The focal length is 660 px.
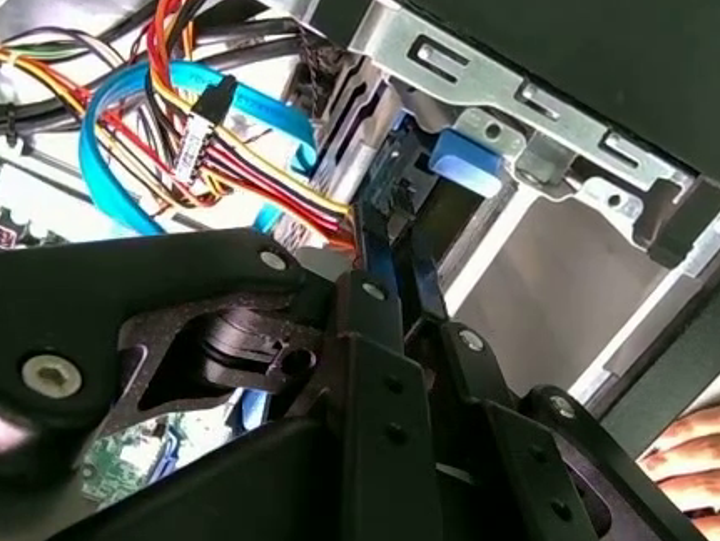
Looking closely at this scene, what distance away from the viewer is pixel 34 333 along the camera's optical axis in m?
0.07

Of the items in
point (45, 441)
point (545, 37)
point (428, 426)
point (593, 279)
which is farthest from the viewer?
point (593, 279)

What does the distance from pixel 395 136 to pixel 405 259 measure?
34 millimetres

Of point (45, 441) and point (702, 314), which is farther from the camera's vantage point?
point (702, 314)

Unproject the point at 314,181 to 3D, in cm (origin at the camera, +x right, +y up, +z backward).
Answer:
(-1.5, 2.9, -21.5)

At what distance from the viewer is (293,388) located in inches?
4.63

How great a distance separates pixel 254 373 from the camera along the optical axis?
0.12 metres

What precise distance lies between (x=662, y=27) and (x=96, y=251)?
0.365ft

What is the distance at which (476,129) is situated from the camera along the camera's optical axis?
0.15 metres

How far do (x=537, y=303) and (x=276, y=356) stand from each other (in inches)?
6.40

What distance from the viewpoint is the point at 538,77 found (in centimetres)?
13.6

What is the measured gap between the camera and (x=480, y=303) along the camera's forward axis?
301mm

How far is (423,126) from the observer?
0.16 metres

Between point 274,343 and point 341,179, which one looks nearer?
point 274,343

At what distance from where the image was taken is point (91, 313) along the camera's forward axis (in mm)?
79

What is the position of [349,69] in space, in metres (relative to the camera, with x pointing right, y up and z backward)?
(-0.004, 0.076, -0.252)

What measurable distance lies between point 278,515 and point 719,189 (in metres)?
0.13

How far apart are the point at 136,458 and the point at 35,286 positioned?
0.33 m

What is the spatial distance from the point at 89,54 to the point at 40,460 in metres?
0.25

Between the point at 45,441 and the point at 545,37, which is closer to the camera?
the point at 45,441

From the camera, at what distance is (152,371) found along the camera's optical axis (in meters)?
0.10

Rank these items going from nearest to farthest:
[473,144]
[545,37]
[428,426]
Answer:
[428,426] → [545,37] → [473,144]

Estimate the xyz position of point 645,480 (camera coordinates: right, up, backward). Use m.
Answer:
(0.047, -0.035, -0.109)
